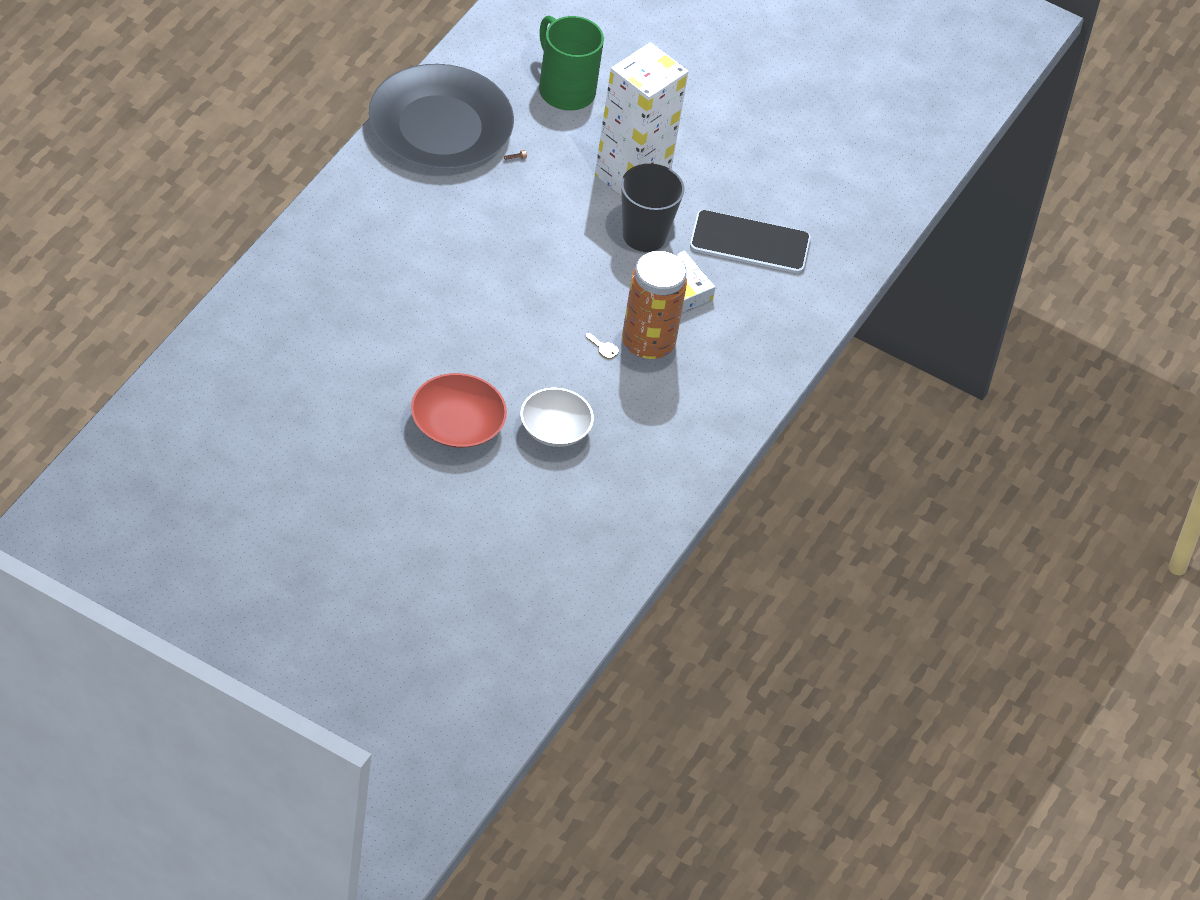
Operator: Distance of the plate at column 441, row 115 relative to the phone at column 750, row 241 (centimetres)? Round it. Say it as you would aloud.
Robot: Forty-six centimetres.
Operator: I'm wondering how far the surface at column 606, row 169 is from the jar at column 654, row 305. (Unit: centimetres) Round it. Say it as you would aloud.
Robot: Thirty-two centimetres.
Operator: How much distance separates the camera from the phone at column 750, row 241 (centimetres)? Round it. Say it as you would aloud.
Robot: Four hundred ninety-four centimetres.
